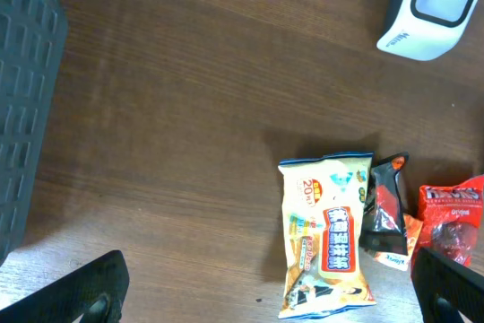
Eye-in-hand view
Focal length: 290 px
> Relative to my fingertips, how far to the side is the red snack packet? A rough figure will do.
24 cm to the right.
> What is the remaining forward travel for the fingers to reach the red snack packet? A rough figure will do.
Roughly 26 cm.
